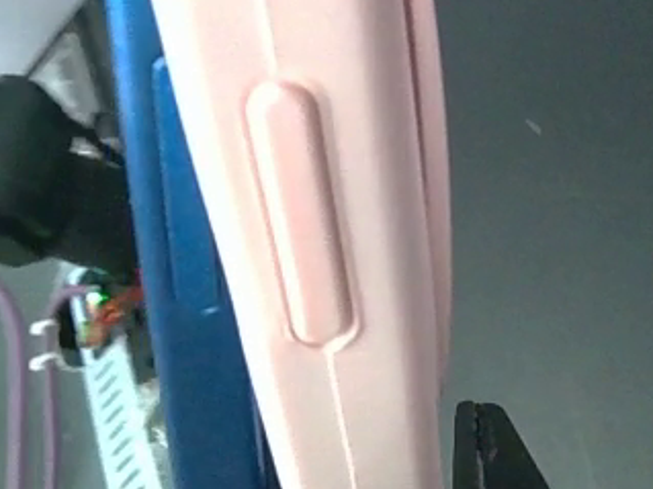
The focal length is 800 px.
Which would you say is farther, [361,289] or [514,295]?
[514,295]

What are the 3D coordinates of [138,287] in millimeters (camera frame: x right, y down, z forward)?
(-110, 25, 489)

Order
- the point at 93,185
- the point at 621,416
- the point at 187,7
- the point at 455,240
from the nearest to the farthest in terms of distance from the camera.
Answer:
the point at 187,7 < the point at 621,416 < the point at 455,240 < the point at 93,185

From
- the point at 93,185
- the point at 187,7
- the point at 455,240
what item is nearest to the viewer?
the point at 187,7

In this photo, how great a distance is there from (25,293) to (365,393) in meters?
0.60

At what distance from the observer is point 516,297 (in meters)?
0.33

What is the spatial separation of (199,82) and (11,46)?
2.533 feet

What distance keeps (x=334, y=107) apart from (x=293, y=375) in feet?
0.06

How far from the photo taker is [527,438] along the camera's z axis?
0.31 m

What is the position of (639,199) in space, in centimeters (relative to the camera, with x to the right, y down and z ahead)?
(12.2, -1.7, 30.3)

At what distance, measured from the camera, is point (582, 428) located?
29.3 centimetres

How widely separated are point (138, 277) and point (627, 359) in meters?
0.30

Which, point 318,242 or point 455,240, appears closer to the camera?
point 318,242

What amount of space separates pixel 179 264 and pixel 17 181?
37.9 cm

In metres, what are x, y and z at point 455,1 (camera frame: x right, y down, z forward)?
(0.067, -0.127, 0.406)

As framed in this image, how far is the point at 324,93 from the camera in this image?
0.04 m

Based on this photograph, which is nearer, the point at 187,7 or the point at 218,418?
the point at 187,7

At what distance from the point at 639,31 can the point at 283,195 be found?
1.055 feet

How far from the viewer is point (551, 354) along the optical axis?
0.31 meters

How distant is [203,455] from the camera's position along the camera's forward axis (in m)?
0.07

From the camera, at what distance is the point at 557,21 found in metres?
0.36

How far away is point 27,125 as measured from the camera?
418mm

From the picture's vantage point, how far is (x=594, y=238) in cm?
31.2
